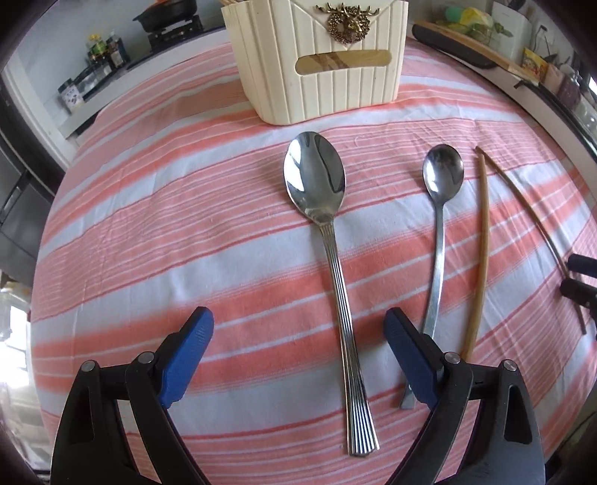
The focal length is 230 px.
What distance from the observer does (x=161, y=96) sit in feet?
0.938

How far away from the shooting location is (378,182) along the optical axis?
0.152 meters

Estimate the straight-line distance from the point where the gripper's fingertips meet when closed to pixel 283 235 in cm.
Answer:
4.4

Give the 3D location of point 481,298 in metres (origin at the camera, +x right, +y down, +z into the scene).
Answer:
(0.117, 0.032, 0.108)

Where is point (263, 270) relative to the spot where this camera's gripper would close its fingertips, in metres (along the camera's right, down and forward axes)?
(-0.019, -0.021, 0.002)

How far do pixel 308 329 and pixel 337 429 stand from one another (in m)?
0.059

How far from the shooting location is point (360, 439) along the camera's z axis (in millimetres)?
84

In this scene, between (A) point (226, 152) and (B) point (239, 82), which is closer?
(A) point (226, 152)

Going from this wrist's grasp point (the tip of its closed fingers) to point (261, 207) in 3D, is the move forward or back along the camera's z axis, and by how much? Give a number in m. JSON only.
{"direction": "forward", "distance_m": 0.021}

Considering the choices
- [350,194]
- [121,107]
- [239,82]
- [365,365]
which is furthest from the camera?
[121,107]

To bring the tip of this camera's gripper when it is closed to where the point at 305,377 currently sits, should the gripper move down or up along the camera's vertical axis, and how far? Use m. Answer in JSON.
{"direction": "down", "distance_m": 0.032}

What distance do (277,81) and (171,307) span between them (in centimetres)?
18.6

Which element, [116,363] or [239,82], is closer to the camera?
[116,363]

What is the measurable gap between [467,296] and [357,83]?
0.656 ft

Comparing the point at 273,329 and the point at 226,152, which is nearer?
the point at 273,329

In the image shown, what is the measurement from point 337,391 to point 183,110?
33.1 centimetres

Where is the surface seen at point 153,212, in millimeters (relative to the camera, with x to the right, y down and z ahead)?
(-118, -28, 162)

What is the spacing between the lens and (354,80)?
0.168 m

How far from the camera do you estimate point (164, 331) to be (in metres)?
0.120

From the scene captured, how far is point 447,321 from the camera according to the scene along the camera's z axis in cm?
10.6

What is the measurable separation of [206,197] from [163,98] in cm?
28.2

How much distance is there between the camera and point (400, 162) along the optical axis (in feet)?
0.524

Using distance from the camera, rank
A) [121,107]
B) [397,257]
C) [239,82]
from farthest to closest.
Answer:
[121,107], [239,82], [397,257]

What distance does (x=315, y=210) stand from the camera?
14.2 centimetres

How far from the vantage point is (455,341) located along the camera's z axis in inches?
3.95

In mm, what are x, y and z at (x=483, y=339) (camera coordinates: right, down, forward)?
(113, 56, 97)

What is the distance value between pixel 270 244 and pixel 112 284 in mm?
132
